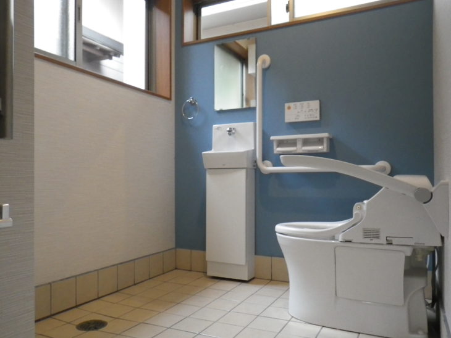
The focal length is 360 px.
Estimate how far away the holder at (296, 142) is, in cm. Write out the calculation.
Edges: (273, 145), (329, 142)
Physical size ≈ 34.4 cm
Size in pixels = √((329 - 273)² + (145 - 142)²) = 56 px
Depth = focal length × physical size / size in pixels = 360 × 34.4 / 56 = 221.1 cm
